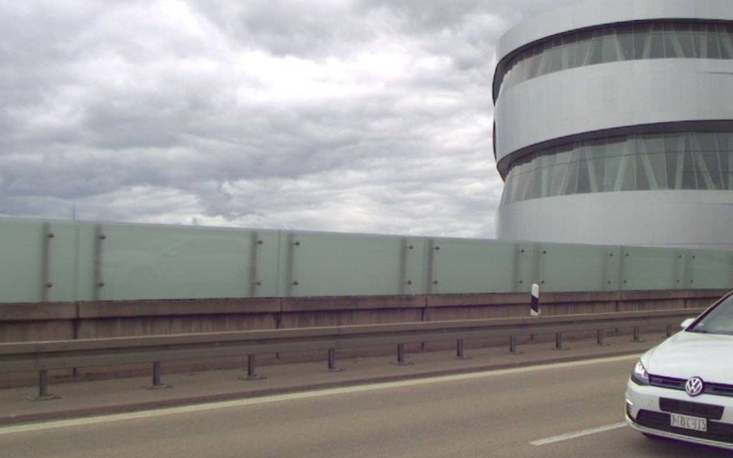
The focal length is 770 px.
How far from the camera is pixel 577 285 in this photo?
1639 cm

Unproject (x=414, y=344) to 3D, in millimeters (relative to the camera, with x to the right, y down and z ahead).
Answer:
(863, 1966, 13469)

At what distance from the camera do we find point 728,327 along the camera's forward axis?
22.3 feet

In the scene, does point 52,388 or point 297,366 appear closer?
point 52,388

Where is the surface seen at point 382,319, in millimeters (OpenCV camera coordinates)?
(241, 1290, 11317)

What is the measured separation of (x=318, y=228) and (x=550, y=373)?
13.7 feet

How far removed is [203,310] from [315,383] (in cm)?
217

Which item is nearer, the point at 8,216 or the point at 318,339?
the point at 8,216

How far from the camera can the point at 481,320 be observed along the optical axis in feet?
41.4

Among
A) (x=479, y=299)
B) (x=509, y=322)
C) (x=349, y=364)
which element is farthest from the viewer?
(x=479, y=299)

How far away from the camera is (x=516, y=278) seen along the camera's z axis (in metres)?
15.2

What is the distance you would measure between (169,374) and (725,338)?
6965mm

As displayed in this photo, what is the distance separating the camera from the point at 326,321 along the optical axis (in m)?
12.3

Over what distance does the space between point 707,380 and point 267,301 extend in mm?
7041

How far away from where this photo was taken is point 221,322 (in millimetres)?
11239

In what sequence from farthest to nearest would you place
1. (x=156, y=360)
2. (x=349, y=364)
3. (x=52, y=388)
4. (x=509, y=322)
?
1. (x=509, y=322)
2. (x=349, y=364)
3. (x=156, y=360)
4. (x=52, y=388)

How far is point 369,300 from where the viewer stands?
1275 centimetres

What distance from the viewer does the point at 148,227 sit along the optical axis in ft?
34.9

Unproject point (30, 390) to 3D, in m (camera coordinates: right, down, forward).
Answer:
(-3.88, 1.80, 9.01)

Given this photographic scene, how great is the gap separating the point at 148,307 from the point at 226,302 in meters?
1.16

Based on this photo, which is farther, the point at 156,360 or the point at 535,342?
the point at 535,342

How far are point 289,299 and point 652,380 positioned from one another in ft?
21.3

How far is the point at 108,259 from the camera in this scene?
10.3 m
